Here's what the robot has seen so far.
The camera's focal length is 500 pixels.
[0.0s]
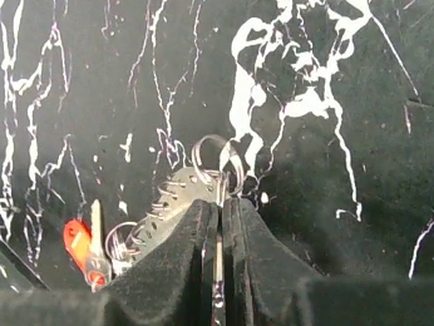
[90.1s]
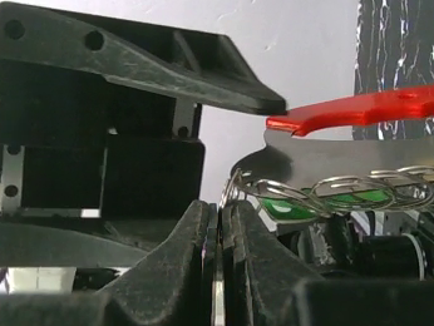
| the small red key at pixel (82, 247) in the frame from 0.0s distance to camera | 12.1 in |
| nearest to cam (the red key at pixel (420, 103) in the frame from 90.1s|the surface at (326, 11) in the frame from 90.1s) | The red key at pixel (420, 103) in the frame from 90.1s |
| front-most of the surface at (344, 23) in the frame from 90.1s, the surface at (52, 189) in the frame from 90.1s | The surface at (52, 189) in the frame from 90.1s |
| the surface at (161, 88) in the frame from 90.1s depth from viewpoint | 7.1 in |
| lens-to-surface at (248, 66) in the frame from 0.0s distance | 8.0 in |
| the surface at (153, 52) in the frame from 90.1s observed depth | 8.6 in |
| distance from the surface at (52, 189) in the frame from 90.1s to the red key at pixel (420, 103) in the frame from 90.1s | 6.3 in |
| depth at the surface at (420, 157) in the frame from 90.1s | 5.9 in |
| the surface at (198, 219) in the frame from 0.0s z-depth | 4.8 in |
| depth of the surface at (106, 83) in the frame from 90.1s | 8.4 in |
